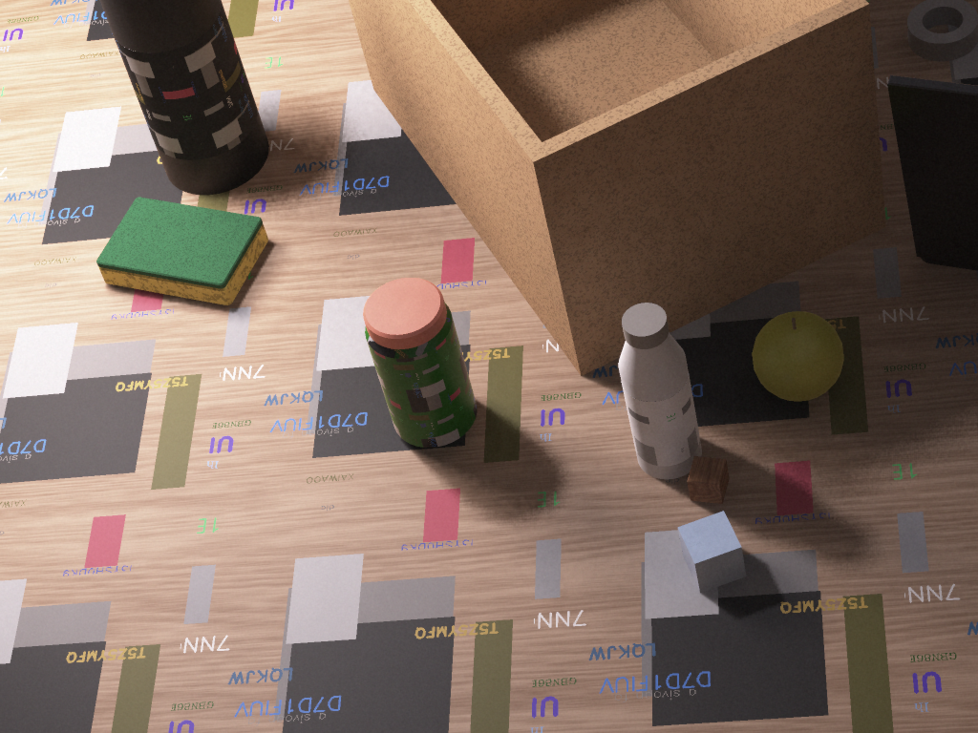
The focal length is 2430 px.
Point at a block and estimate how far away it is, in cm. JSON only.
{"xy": [712, 552], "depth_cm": 160.9}
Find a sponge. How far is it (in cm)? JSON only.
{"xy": [182, 250], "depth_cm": 189.7}
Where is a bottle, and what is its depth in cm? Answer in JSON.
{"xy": [658, 394], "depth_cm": 162.9}
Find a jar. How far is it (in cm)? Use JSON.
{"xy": [419, 362], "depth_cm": 167.8}
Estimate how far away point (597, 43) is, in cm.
200.6
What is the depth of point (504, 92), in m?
1.987
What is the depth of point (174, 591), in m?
1.709
